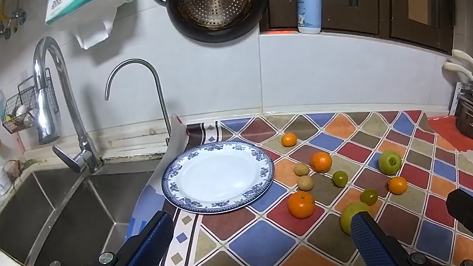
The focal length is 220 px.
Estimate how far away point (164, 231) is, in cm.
9.2
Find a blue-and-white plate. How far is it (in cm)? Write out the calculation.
Pixel: (212, 178)
Edges: (162, 187), (274, 168)
Size in pixels = sqrt((274 - 162)^2 + (187 - 168)^2) = 114 px
Real size: about 21.5 cm
Distance = focal length * real size / size in pixels = 220 * 21.5 / 114 = 41.5 cm
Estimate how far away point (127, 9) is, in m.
0.36
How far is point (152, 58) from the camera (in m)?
0.45
